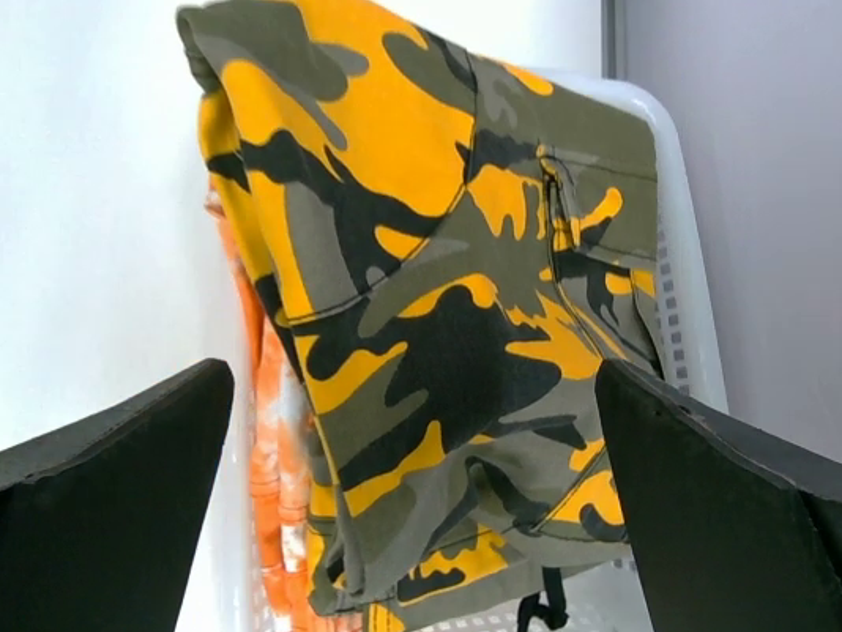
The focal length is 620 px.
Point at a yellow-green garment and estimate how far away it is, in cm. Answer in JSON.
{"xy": [440, 213], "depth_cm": 23.1}
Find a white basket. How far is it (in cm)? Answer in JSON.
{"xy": [609, 629], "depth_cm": 34.5}
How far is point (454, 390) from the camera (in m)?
0.206
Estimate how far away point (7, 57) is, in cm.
40.4
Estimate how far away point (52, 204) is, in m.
0.389
